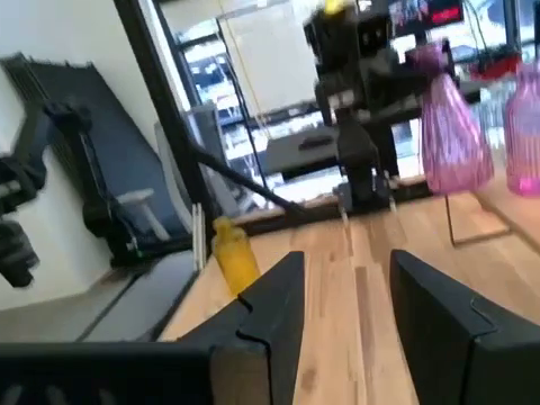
Query: Would you need to subtract from the ribbed pink vase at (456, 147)'s x-coordinate to reach the centre's x?
Result: yes
Query: Which direction, right or left, would you tug the ribbed pink vase to get it farther from the middle of the image?
Result: right
